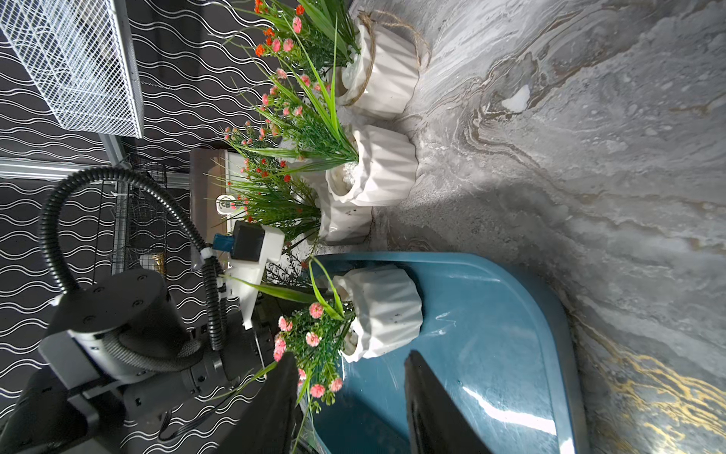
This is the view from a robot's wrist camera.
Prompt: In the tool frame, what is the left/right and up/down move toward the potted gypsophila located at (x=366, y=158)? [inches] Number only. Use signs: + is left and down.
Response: (-0.5, -1.0)

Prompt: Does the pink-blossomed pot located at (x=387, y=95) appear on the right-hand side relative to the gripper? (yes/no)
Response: Yes

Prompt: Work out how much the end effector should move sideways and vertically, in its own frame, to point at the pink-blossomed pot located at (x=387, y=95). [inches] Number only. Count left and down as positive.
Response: (-1.4, -3.1)

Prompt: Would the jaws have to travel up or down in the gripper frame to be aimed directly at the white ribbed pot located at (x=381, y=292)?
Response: down

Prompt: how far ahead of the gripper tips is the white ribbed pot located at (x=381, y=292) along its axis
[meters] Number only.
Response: 0.146

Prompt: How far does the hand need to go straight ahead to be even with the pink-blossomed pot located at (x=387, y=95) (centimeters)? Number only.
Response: 26.0

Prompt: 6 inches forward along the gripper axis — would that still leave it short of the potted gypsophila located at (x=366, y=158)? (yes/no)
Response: Yes

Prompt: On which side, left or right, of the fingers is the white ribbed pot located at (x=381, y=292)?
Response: right

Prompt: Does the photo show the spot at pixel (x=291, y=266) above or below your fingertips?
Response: Above

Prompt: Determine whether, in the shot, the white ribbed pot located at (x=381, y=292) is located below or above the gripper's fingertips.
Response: Above

